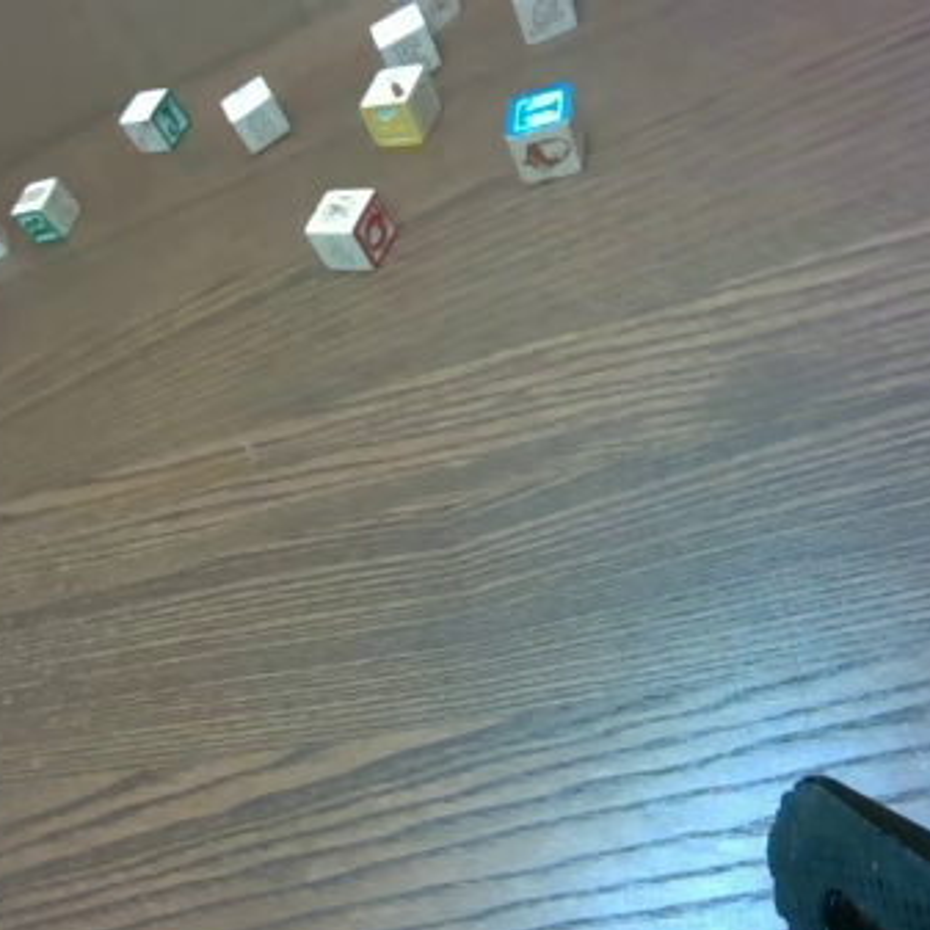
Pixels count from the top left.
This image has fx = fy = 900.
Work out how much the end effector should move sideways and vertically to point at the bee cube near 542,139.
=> right by 8.8 centimetres, up by 4.8 centimetres
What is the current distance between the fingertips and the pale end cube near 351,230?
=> 38.1 centimetres
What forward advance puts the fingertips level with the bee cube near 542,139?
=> 37.8 centimetres
